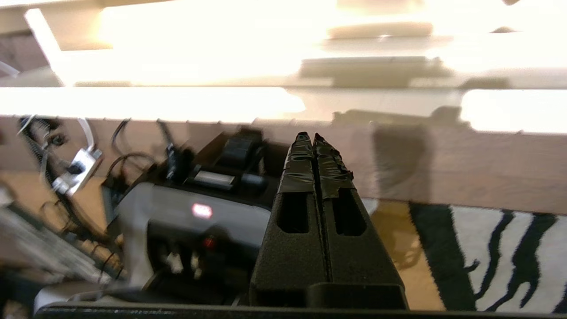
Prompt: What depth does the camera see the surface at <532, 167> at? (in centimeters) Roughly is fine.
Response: About 54 cm.

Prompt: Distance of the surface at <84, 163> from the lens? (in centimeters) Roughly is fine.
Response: Somewhere near 90 cm.

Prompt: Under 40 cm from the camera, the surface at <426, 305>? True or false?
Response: False.

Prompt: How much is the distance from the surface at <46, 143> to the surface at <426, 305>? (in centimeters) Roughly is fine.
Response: About 126 cm.

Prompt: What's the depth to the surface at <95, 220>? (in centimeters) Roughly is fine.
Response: It's about 104 cm away.

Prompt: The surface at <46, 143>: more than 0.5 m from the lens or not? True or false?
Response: True.

